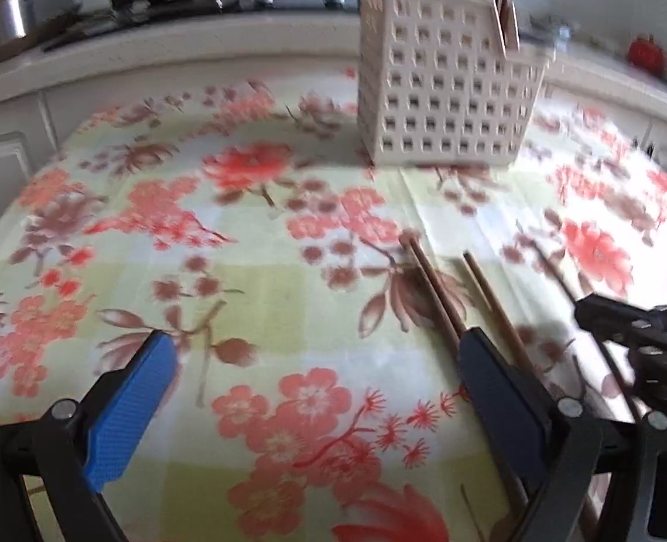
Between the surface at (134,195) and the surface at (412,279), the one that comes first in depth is the surface at (412,279).
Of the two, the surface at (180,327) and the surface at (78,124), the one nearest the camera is the surface at (180,327).
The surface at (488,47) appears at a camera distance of 210 mm.
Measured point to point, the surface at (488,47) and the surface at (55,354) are 345 mm apart.
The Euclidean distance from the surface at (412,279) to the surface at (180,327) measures 130 mm.
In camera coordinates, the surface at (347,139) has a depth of 319 mm.
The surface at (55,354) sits 152 mm from the camera.
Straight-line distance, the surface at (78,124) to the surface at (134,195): 288 mm.
